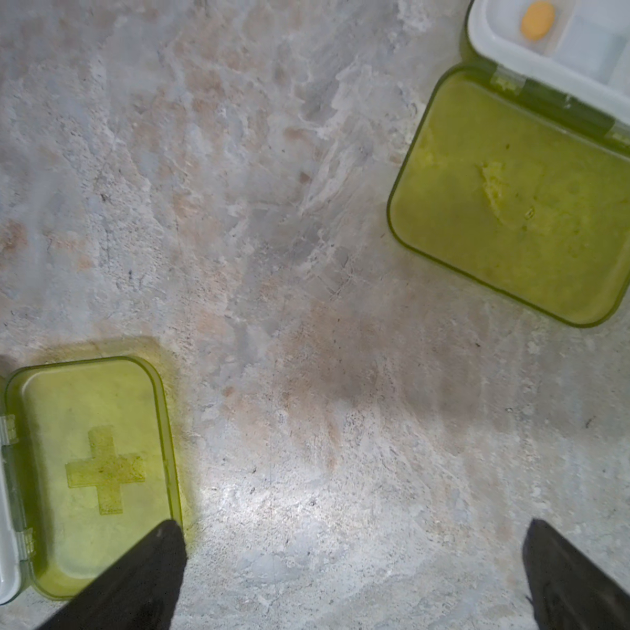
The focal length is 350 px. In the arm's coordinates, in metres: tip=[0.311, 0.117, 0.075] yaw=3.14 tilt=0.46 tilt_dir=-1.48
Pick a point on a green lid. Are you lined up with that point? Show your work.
Green lid: at (525, 200)
Going straight down, the gripper lands at: (356, 453)
Error right in the picture ≈ 0.072 m
Error up in the picture ≈ 0.103 m
Picture right, in the arm's axes = (cos(yaw), sin(yaw)) = (cos(3.14), sin(3.14)) = (-1.000, 0.002)
Picture up, in the arm's axes = (-sin(yaw), cos(yaw)) = (-0.002, -1.000)
Move = error right × picture right + error up × picture up = 0.072 × (-1.000, 0.002) + 0.103 × (-0.002, -1.000) = (-0.072, -0.103) m
Goal = tip + move = (0.311, 0.117) + (-0.072, -0.103) = (0.239, 0.014) m
Distance to move = √((-0.072)² + (-0.103)²) = 0.126 m
Lined up (within 0.02 m)? 0.126 ≥ 0.02, so no
